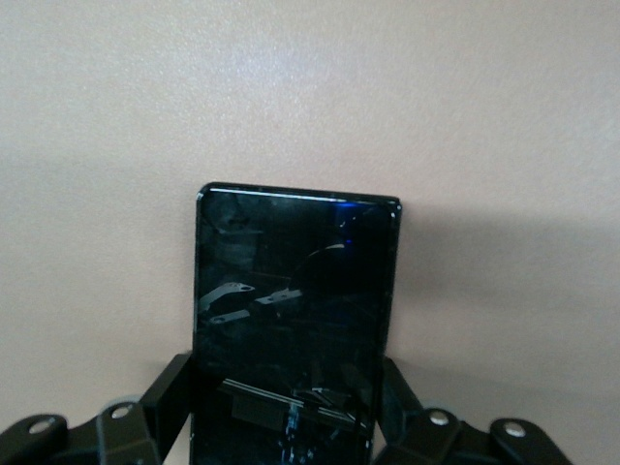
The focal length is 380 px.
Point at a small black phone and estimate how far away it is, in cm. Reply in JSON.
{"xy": [295, 263], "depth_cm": 12.7}
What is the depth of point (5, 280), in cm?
15.7
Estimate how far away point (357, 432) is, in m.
0.131
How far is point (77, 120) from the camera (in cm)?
14.3
